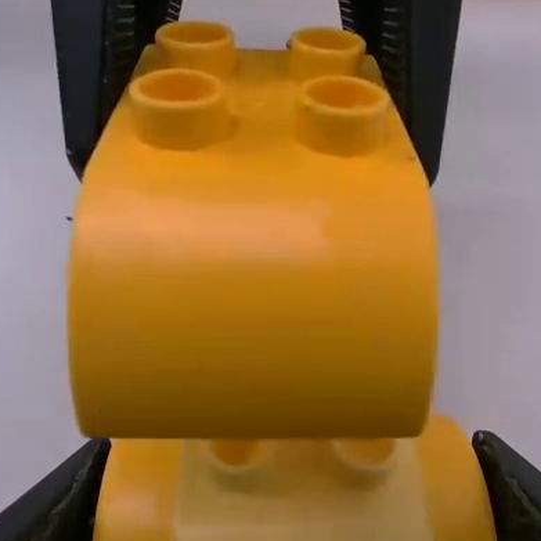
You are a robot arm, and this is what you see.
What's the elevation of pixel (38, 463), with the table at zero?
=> It's 0.0 cm up.
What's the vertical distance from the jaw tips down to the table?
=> The drop is 1.7 cm.
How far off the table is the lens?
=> The camera is at 10.8 cm.
